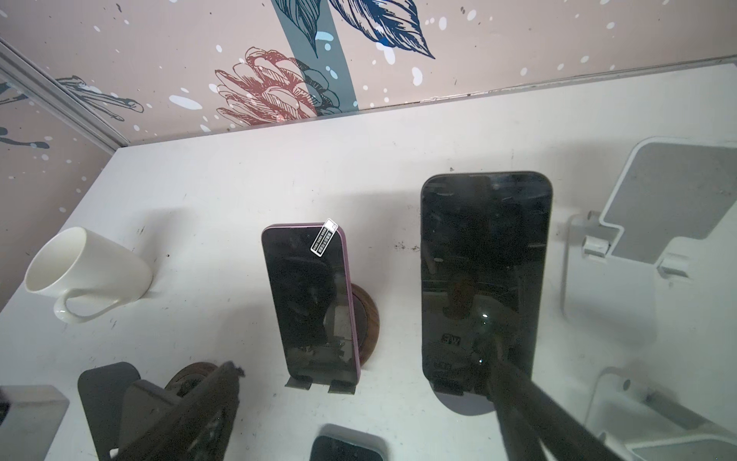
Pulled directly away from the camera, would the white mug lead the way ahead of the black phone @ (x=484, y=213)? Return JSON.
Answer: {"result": "yes"}
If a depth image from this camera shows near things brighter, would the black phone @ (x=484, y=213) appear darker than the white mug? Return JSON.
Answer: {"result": "no"}
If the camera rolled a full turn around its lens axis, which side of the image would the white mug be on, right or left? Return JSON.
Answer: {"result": "left"}
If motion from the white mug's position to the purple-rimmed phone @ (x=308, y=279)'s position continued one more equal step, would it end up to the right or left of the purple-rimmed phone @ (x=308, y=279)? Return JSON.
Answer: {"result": "right"}
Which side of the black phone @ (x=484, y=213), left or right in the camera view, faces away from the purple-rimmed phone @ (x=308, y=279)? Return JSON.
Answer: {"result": "right"}
